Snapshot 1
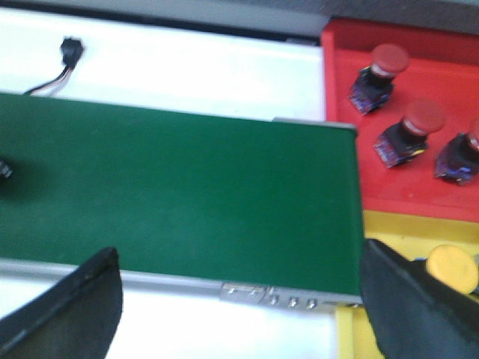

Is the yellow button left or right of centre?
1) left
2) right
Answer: 2)
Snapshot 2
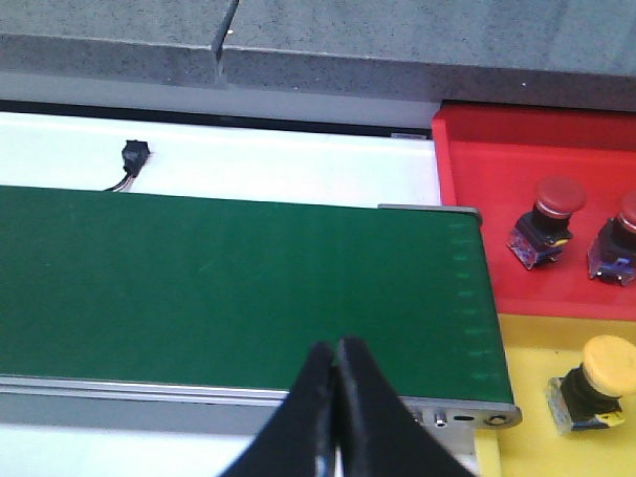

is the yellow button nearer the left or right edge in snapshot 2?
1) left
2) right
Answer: 2)
